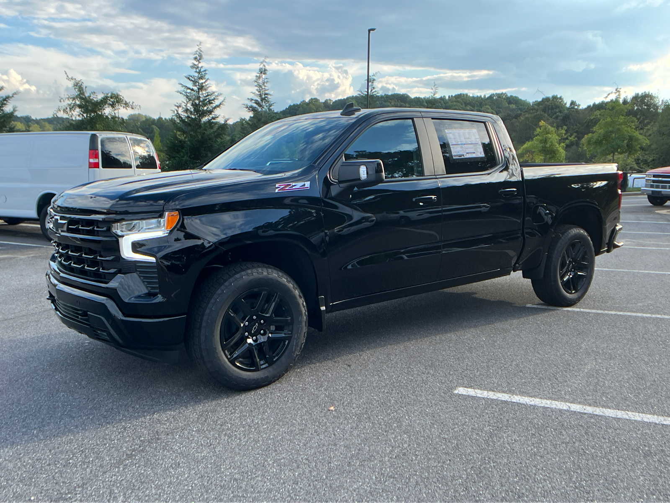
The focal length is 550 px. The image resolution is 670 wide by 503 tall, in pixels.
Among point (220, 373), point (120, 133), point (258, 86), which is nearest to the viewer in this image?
point (220, 373)

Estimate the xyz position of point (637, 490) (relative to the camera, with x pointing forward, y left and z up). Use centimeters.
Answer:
(255, -142, -112)

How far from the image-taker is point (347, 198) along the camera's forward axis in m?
4.05

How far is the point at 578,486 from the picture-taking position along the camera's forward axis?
259 centimetres

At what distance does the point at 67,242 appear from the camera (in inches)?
144

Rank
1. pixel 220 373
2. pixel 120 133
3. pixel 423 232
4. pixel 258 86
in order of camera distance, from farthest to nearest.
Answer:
pixel 258 86 > pixel 120 133 > pixel 423 232 > pixel 220 373

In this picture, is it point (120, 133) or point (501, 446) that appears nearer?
point (501, 446)

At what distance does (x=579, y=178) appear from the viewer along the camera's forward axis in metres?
5.69

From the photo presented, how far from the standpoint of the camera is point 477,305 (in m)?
5.98

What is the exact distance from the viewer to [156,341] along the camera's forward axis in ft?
11.1

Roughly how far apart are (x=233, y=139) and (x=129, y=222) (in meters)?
37.2

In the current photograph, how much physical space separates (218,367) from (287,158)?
1719mm

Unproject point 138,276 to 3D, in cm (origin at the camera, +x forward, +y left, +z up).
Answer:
(331, 119, -15)

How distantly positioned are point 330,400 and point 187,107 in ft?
121

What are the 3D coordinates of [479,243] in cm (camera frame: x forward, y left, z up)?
(492, -130, 7)

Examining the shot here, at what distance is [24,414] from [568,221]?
518 cm

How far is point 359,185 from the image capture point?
13.4ft

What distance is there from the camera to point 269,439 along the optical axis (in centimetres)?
304

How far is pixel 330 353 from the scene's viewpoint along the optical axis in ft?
14.6

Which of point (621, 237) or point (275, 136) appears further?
point (621, 237)

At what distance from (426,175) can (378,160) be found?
2.40 feet

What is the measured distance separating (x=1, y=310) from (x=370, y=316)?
12.7 ft

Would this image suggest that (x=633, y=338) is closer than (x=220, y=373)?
No
